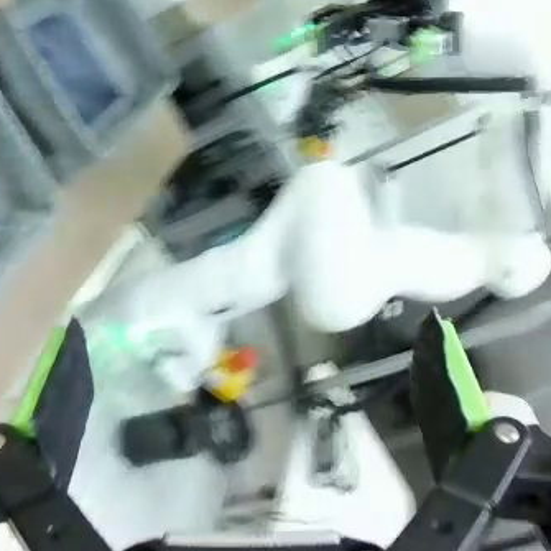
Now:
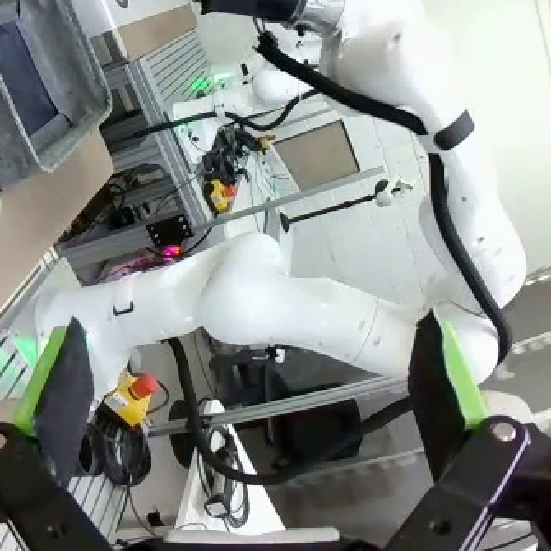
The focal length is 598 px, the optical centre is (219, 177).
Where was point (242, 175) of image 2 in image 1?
[336, 128]
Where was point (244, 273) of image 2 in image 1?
[324, 237]
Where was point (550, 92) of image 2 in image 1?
out of view
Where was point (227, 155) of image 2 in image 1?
[319, 109]
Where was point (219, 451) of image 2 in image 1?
[329, 416]
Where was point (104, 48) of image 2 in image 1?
[176, 20]
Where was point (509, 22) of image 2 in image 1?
out of view
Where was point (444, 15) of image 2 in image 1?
out of view
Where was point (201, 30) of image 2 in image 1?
out of view
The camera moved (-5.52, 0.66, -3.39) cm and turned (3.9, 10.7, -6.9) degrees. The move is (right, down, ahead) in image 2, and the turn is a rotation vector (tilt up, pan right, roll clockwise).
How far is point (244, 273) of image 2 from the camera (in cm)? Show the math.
In image 1: (324, 237)
Lens distortion: small
Without the rotation = (324, 237) rotated by (-3.9, -10.7, 6.9) degrees = (202, 283)
Disparity in x = 202 - 244 = -42 px
Pixels from centre = 202 - 219 = -17 px
Depth = (focal length × move right - pixels from centre × move ahead) / disparity = (598 × (-5.52) - (-17) × (-3.39)) / (-42) = (-3300.96 - 57.63) / (-42) = -3358.59 / (-42) = 80.0 cm
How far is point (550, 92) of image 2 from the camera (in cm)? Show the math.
In image 1: out of view, so can't triangulate
Estimated depth ≈ 334.1 cm
